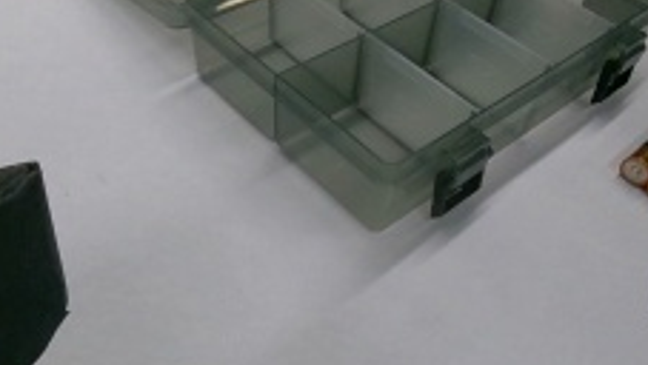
Query: closer to camera: the spot at (112,1) or the spot at (298,198)?
Result: the spot at (298,198)
Query: closer to camera: the spot at (92,15) or the spot at (638,181)?
Result: the spot at (638,181)
Query: closer to camera: the spot at (289,29) or the spot at (324,75)?
Result: the spot at (324,75)
